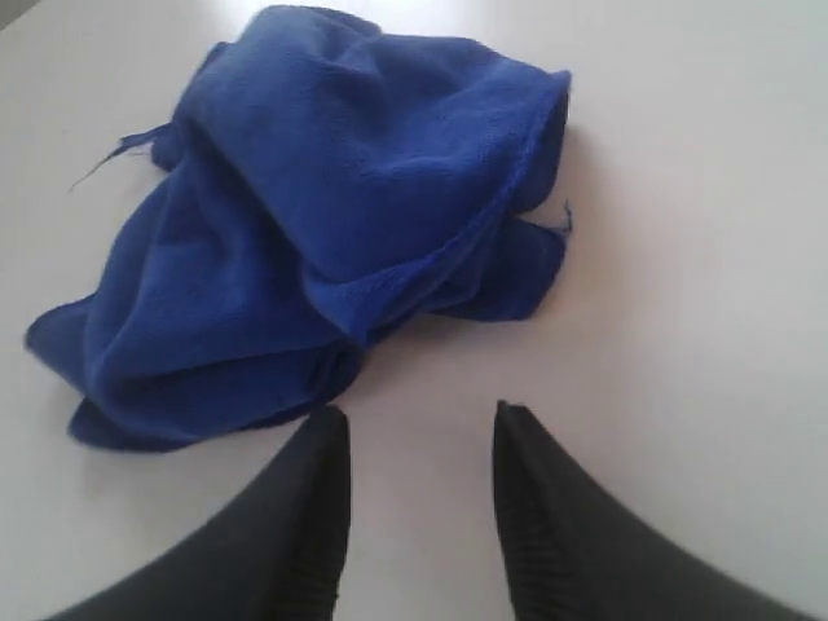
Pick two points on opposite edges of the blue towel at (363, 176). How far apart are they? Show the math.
Physical size: about 23.0 cm
Edges: (38, 318), (568, 88)
Size in the image = sqrt((568 - 38)^2 + (318 - 88)^2) = 578 px
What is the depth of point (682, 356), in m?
0.208
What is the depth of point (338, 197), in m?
0.184
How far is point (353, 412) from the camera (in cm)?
22.5
